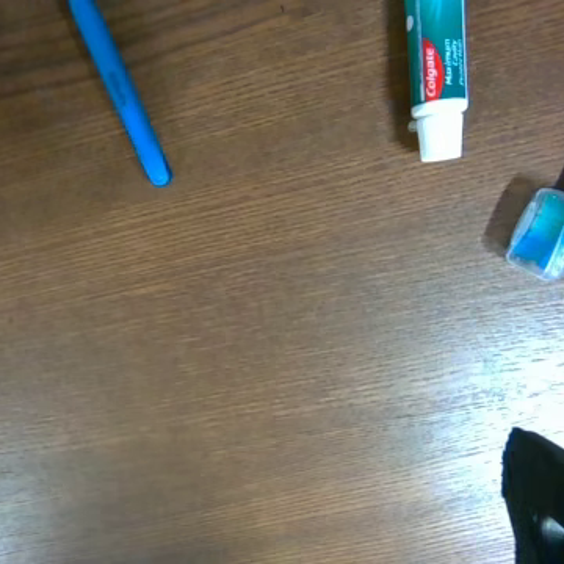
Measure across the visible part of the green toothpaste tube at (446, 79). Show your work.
Physical size ~ 2.1 cm
Edges: (412, 81), (466, 78)
Apparent size = sqrt((466 - 412)**2 + (81 - 78)**2) = 54 px
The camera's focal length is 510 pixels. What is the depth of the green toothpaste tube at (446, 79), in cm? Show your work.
Depth = focal length * physical size / apparent size = 510 * 2.1 / 54 = 19.8 cm
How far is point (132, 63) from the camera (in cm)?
23.6
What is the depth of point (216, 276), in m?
0.25
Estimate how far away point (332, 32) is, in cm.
22.5
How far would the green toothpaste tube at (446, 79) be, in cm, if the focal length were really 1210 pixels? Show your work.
Depth = focal length * physical size / apparent size = 1210 * 2.1 / 54 = 47.1 cm
